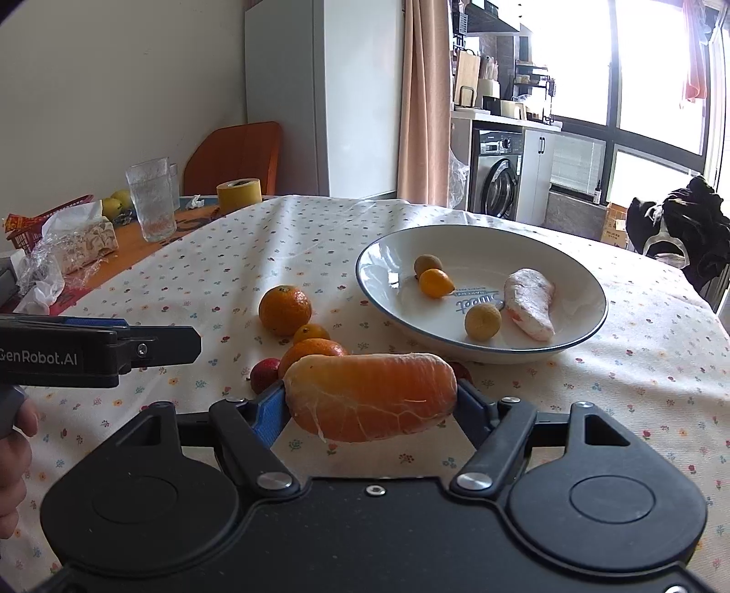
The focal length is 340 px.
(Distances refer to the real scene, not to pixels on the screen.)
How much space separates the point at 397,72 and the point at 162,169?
968mm

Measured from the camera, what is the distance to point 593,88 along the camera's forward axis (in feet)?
6.091

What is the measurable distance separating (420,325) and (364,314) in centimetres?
4.5

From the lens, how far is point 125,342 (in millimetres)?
108

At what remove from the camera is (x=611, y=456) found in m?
0.053

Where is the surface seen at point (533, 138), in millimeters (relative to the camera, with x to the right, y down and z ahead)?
(1053, -1083, 1911)

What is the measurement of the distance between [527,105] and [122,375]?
2.913 metres

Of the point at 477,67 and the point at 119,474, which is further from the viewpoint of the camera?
the point at 477,67

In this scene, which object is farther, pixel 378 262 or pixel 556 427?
pixel 378 262

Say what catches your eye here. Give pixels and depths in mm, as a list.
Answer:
- loose oranges (285, 310): 239 mm
- bowl (589, 333): 181 mm
- table (639, 365): 205 mm

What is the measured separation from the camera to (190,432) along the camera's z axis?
78 millimetres

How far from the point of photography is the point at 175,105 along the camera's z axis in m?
0.977

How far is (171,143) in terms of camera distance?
3.410 ft

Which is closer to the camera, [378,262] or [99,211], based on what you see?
[378,262]

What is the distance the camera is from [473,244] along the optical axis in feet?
1.099

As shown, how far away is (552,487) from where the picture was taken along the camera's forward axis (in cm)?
4.8

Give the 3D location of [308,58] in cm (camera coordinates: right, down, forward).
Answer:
(-20.9, -76.0, 85.3)

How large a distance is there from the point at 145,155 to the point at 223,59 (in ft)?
1.649
